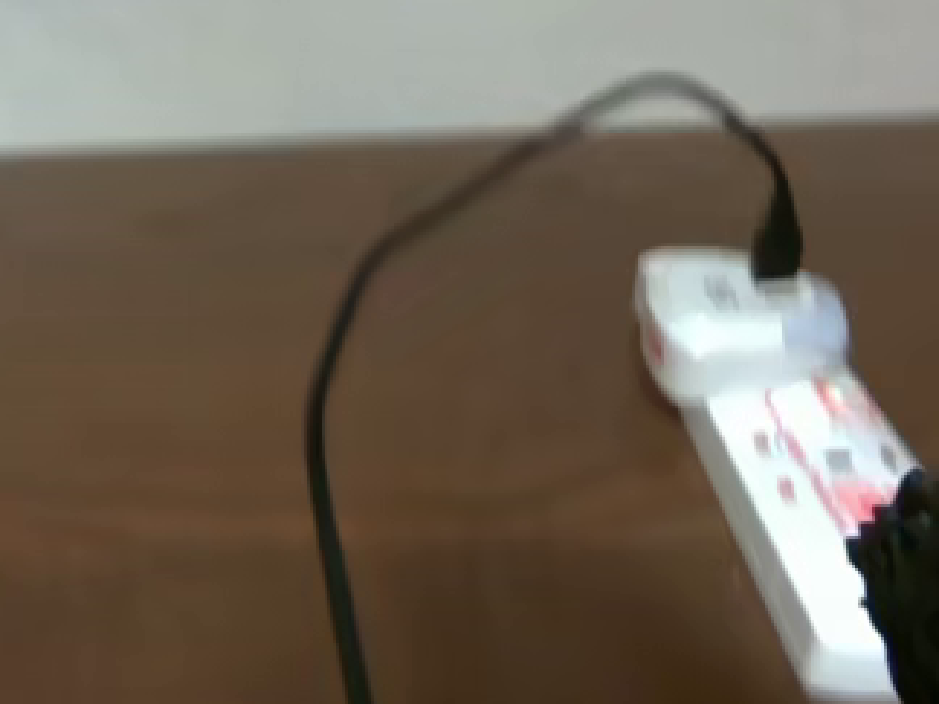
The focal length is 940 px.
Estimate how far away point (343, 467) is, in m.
0.35
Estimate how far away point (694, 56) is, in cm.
59.8
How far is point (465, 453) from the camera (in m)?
0.36
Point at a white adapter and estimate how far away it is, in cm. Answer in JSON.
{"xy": [746, 337], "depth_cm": 33.3}
